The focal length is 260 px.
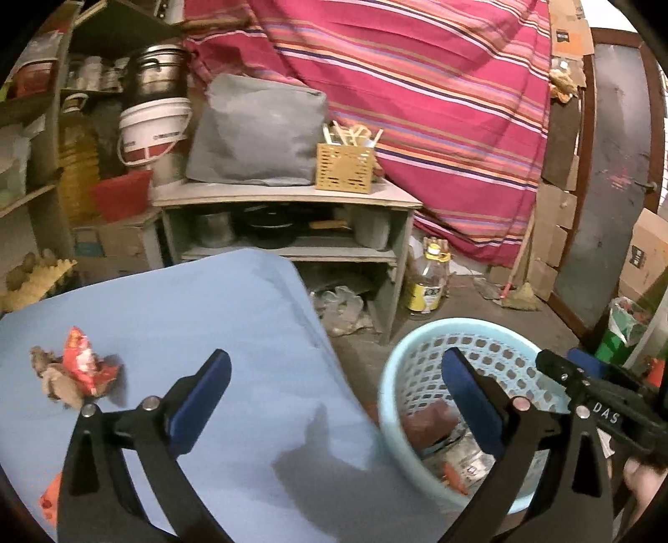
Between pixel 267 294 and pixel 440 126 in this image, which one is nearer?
pixel 267 294

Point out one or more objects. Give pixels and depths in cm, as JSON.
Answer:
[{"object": "bottle", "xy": [428, 280], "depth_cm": 102.6}, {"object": "blue-clothed desk", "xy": [234, 326], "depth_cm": 29.8}, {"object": "tabletop", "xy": [188, 301], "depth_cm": 32.9}]

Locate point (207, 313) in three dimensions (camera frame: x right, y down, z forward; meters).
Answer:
(-0.169, 0.052, 0.312)

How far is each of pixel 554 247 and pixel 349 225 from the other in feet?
4.368

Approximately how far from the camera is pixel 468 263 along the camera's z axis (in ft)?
4.535

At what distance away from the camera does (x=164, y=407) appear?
60 mm

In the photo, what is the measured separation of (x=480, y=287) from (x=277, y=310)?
1.398m

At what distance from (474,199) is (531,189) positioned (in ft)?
1.508

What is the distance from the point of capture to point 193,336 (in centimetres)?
27.3

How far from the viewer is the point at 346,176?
2.169ft

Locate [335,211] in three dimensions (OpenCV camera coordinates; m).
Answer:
(0.001, -0.218, 0.874)

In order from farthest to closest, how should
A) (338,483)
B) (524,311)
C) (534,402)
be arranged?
(524,311) → (534,402) → (338,483)

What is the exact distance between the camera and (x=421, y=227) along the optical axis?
45.84 inches

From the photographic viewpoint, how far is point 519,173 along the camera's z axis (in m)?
1.013

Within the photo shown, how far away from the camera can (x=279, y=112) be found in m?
0.606

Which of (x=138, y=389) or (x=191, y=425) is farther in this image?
(x=138, y=389)

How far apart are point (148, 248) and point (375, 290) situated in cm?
80.7

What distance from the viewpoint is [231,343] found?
0.274 meters
